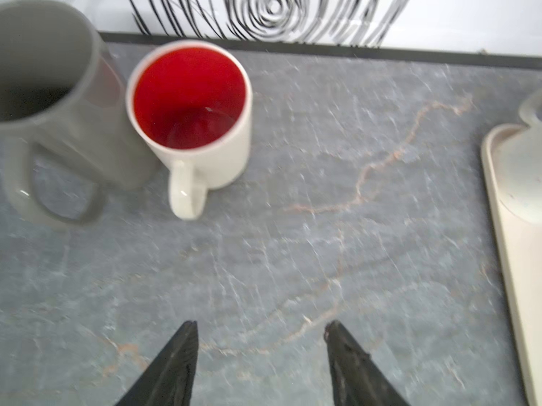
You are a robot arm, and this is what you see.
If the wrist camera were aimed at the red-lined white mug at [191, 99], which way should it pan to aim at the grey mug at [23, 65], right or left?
left
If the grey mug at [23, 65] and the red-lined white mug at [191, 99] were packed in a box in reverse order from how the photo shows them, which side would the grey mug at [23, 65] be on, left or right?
right
